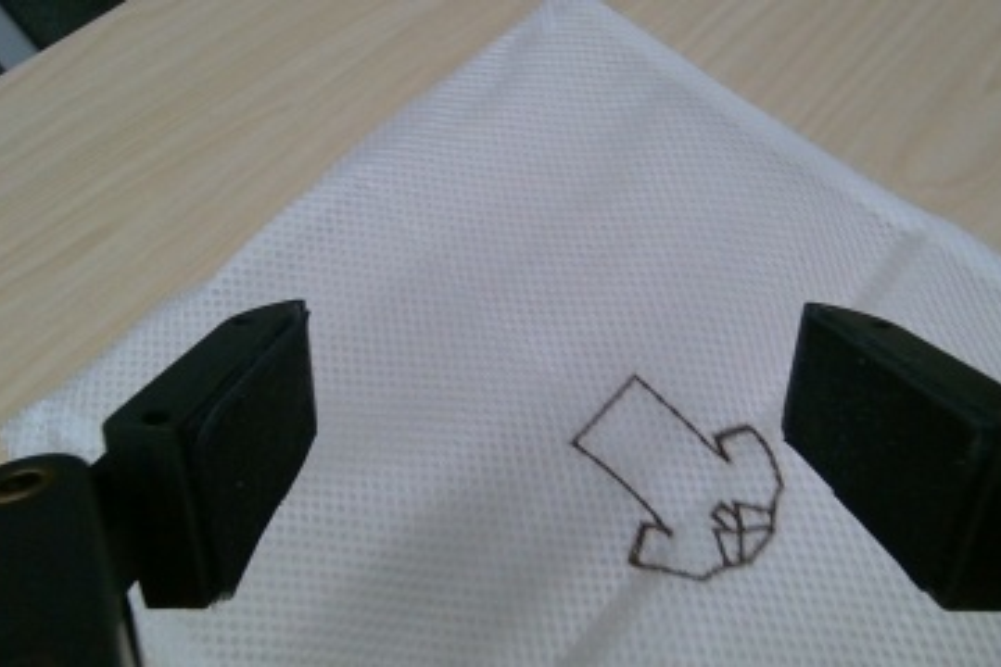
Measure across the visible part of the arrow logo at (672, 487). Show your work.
Real span ~ 7.2 cm
Edge pixels: (571, 442), (772, 532)
Span in pixels = sqrt((772 - 571)**2 + (532 - 442)**2) = 220 px
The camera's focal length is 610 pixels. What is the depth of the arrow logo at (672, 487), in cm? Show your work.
Distance = focal length * real span / span in pixels = 610 * 7.2 / 220 = 20.0 cm
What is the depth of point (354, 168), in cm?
25.7
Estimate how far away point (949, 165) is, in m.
0.256
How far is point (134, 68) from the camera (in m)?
0.283
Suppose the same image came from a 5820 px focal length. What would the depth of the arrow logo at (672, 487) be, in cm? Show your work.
Distance = focal length * real span / span in pixels = 5820 * 7.2 / 220 = 190.5 cm
